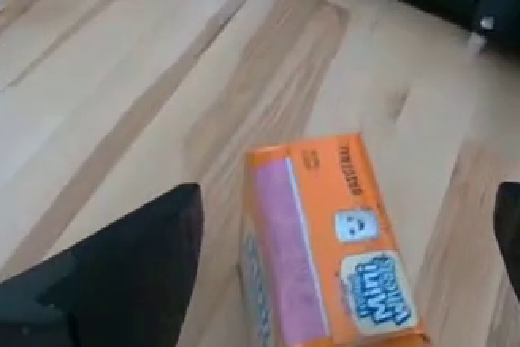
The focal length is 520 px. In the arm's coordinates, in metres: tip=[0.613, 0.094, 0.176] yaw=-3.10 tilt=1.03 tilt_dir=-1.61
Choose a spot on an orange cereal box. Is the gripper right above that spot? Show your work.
Orange cereal box: at (336, 324)
Where the gripper would land: (317, 279)
Error right in the image ≈ 0.005 m
Error up in the image ≈ -0.011 m
Image right, in the arm's axes = (cos(yaw), sin(yaw)) = (cos(-3.10), sin(-3.10)) = (-0.999, -0.042)
Image up, in the arm's axes = (-sin(yaw), cos(yaw)) = (0.042, -0.999)
Move = error right × image right + error up × image up = 0.005 × (-0.999, -0.042) + (-0.011) × (0.042, -0.999) = (-0.005, 0.011) m
Goal = tip + move = (0.613, 0.094) + (-0.005, 0.011) = (0.608, 0.105) m
Length of the move = √((-0.005)² + 0.011²) = 0.012 m
Lined up (within 0.02 m)? 0.012 < 0.02, so yes
